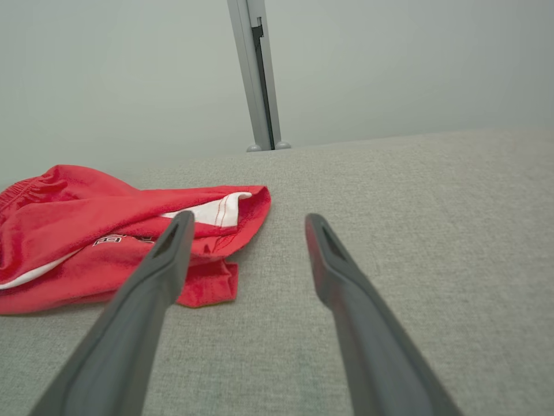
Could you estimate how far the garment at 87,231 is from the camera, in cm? Approx. 20.9 cm.
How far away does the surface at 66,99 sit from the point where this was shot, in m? Approx. 0.640 m.
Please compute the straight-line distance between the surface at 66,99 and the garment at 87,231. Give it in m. Approx. 0.637 m.
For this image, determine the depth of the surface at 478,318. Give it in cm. Approx. 16.3 cm.
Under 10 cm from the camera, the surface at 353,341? Yes.
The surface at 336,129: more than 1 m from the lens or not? No.
